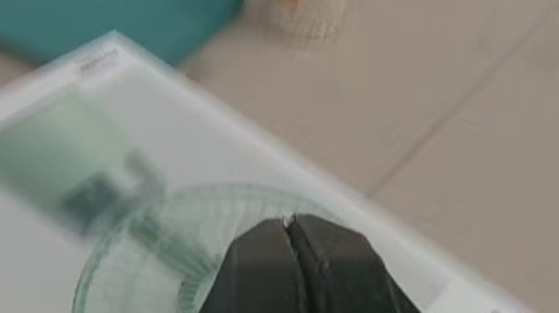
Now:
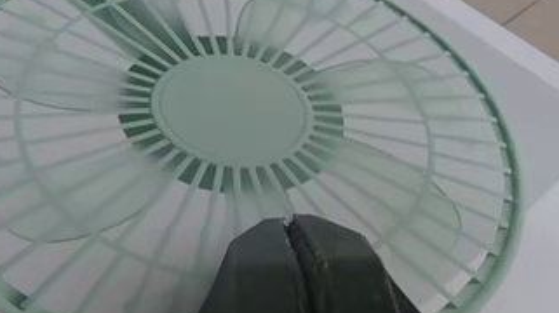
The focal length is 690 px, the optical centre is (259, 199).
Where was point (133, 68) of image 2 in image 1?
[182, 284]
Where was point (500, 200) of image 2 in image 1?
out of view
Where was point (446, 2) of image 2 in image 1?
[355, 202]
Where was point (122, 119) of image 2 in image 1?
out of view
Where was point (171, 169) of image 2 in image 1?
out of view
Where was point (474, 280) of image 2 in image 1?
out of view
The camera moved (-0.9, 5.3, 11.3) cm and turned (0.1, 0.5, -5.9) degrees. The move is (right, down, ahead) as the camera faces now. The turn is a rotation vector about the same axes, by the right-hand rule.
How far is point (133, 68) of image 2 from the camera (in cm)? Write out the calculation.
In image 1: (182, 284)
Lens distortion: small
Corrected for the turn = (182, 284) rotated by (-0.1, -0.5, 5.9) degrees = (167, 277)
Disparity in y = 277 - 68 = 209 px
Pixels from centre = 277 - 199 = 78 px
Depth = (focal length * move down - pixels from centre * move ahead) / disparity = (690 * 5.3 - 78 * 11.3) / 209 = (3657 - 881.4) / 209 = 2775.6 / 209 = 13.3 cm
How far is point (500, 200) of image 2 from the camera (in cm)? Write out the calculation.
In image 1: out of view, so can't triangulate
Depth by eye ~ 12.6 cm
